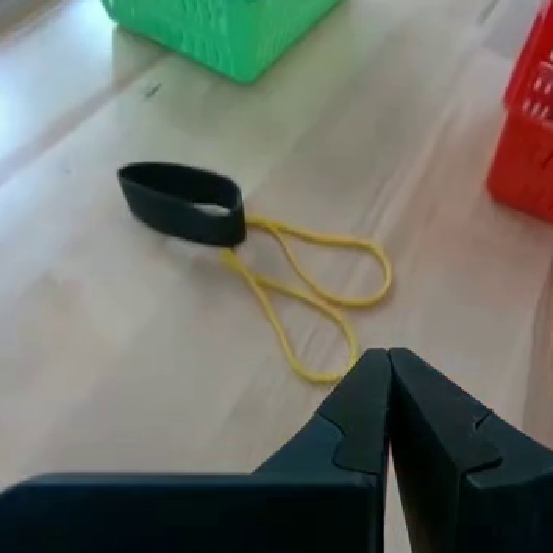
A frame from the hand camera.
Q1. How much should the hand move in the plane at right angles to the fingers to point right at the green basket near (225, 32)?
A1. 66mm left and 86mm up, roughly.

Q2. How much does the wrist need to advance for the fingertips to be even with the green basket near (225, 32)?
A2. The green basket near (225, 32): 160mm.

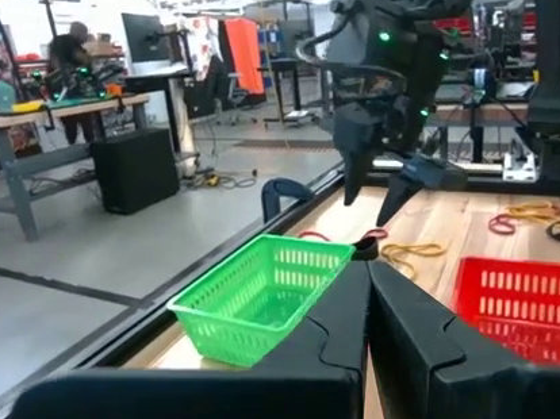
Q3. How much should the hand move in the plane at right angles to the fingers to point right at the baskets near (272, 288)?
A3. 73mm left and 188mm down, roughly.

Q4. How much does the wrist need to advance for the fingertips to be even with the baskets near (272, 288)?
A4. The baskets near (272, 288): 316mm.

